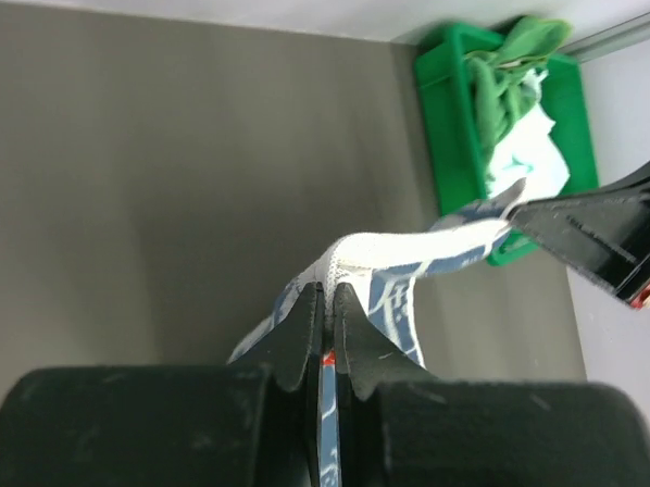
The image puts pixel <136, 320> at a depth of two hundred fifty-two millimetres.
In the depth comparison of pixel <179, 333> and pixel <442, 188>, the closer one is pixel <179, 333>.
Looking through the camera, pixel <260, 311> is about three hundred nine millimetres away.
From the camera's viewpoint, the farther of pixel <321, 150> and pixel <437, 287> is pixel <437, 287>.
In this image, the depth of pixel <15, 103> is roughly two hundred nineteen millimetres.
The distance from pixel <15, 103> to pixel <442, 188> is three hundred seventy-four millimetres.
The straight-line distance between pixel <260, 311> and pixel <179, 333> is sixty-one millimetres.
